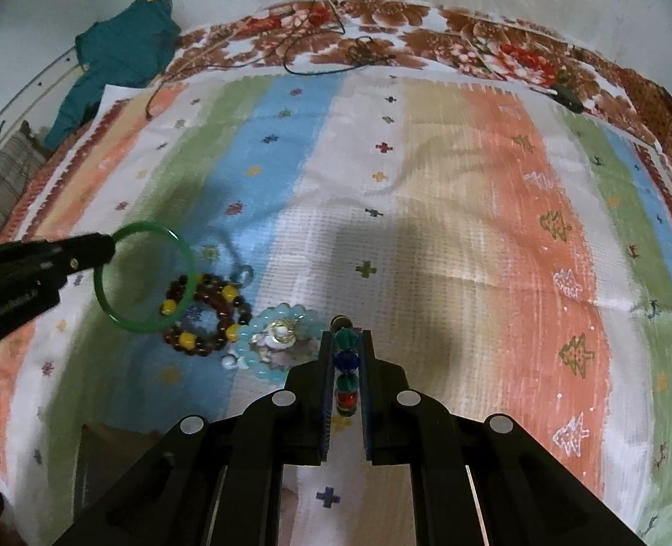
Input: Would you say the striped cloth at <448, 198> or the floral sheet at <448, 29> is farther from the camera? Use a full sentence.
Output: Of the striped cloth at <448, 198> and the floral sheet at <448, 29>, the camera is farther from the floral sheet.
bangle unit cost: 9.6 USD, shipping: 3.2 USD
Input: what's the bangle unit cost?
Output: 9.6 USD
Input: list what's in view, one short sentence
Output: Beaded bracelets, a green bangle, black gripper jaws, a striped cloth, a floral cover, a dark cable and a teal cloth.
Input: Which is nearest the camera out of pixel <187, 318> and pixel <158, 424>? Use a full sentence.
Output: Depth-wise, of pixel <187, 318> and pixel <158, 424>, the nearer is pixel <158, 424>.
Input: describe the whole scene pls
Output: A striped, multicoloured cloth is spread out with a floral cover behind it and a teal cloth at the far left. Black gripper jaws hold a multicoloured string of beads in the centre, while another black gripper at the left holds a green bangle. Two more beaded bracelets, one dark brown and yellow and one pale blue, lie on the cloth.
